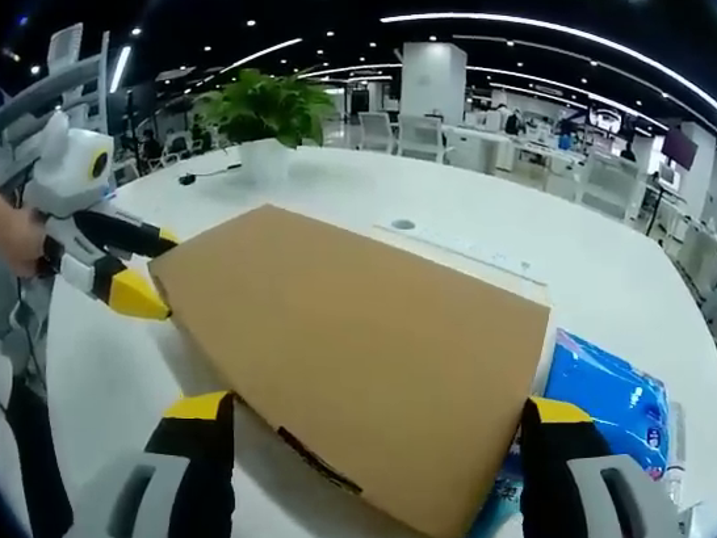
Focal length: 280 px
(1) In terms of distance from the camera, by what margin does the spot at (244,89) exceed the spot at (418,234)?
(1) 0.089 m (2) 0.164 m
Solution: (1)
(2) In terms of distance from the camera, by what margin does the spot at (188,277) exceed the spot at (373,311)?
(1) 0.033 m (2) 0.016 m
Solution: (1)
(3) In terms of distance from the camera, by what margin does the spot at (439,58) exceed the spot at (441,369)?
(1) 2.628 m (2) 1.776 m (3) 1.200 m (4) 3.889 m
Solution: (4)
